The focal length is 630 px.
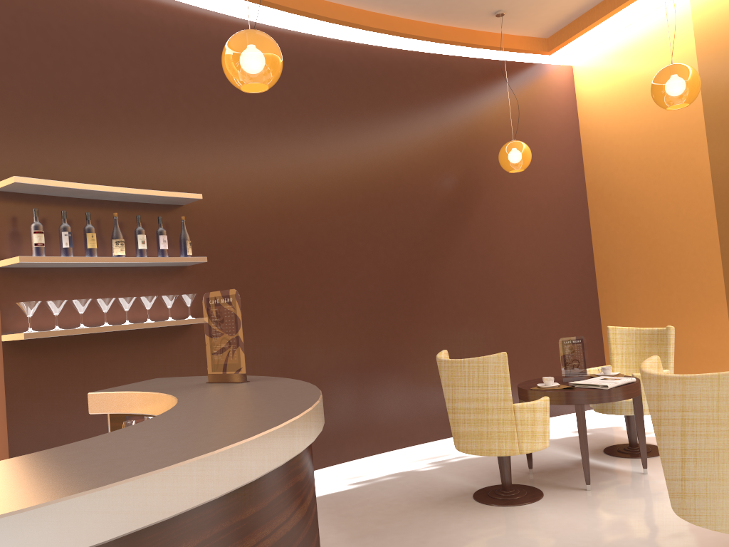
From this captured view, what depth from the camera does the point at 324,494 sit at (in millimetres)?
4777

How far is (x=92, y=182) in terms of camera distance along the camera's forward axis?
412cm

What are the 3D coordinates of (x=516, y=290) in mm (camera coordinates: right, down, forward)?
(1533, 176, 6367)

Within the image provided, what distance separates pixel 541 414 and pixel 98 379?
9.37 ft

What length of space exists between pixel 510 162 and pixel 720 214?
5.93 feet

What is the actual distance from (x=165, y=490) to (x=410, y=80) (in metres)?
5.38

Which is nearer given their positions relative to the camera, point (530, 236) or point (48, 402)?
point (48, 402)

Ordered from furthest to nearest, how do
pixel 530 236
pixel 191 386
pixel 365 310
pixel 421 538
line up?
pixel 530 236 > pixel 365 310 > pixel 421 538 > pixel 191 386

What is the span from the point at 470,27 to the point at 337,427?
3.99 metres

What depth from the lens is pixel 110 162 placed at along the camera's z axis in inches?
167

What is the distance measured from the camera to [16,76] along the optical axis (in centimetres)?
380

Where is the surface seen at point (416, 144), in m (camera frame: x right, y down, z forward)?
(0.50, -1.22, 6.01)

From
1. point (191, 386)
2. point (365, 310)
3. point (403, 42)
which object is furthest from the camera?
point (403, 42)

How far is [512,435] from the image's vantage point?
4.04 meters

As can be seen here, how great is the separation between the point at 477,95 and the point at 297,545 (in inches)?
214

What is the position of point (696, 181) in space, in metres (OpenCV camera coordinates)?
(2.92, -0.80, 5.54)

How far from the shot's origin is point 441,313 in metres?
5.97

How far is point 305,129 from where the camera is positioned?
5390 millimetres

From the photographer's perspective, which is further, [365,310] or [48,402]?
[365,310]

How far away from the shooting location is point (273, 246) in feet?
16.7

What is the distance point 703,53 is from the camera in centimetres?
540

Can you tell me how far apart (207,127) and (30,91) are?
4.17 ft

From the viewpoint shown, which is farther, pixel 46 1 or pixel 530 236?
pixel 530 236
